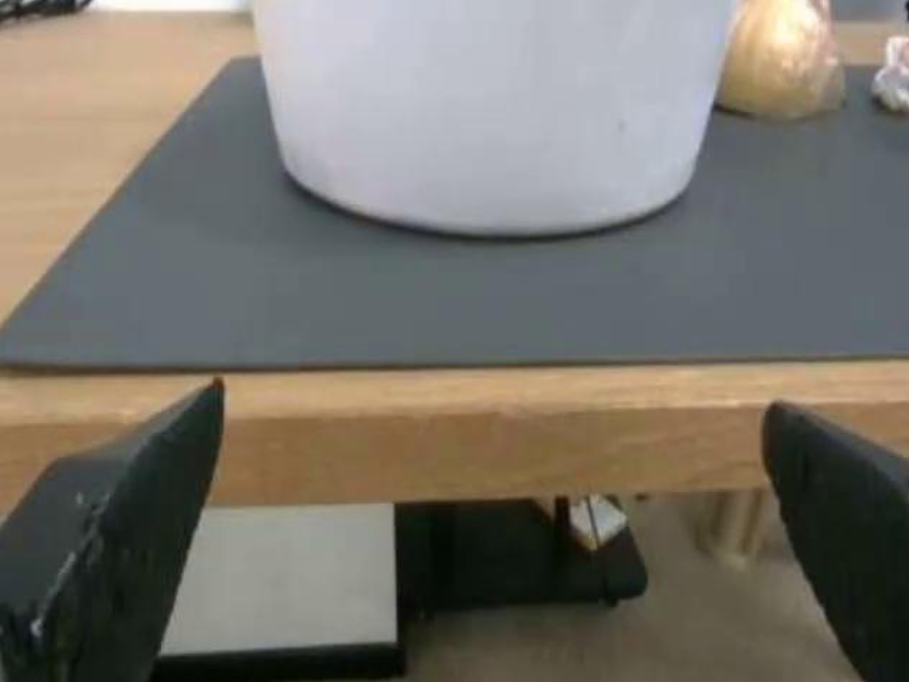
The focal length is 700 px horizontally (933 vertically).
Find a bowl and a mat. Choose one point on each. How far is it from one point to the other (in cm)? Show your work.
Bowl: at (495, 65), depth ≈ 23.6 cm
Mat: at (554, 279), depth ≈ 25.4 cm
Difference across the image ≈ 5.6 cm
Depth difference = 25.4 - 23.6 = 1.8 cm
Straight-line distance = √(difference across the image² + depth difference²) = √(5.6² + 1.8²) = 5.9 cm
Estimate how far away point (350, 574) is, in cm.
108.0
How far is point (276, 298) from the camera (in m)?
0.239
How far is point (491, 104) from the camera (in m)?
0.243
